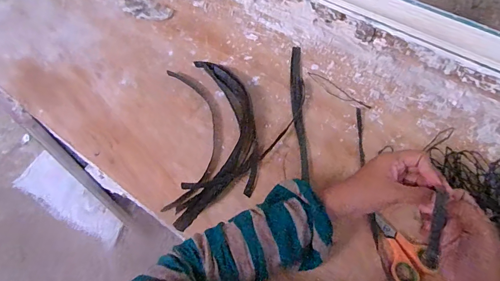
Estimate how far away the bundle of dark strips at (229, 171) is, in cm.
52.9
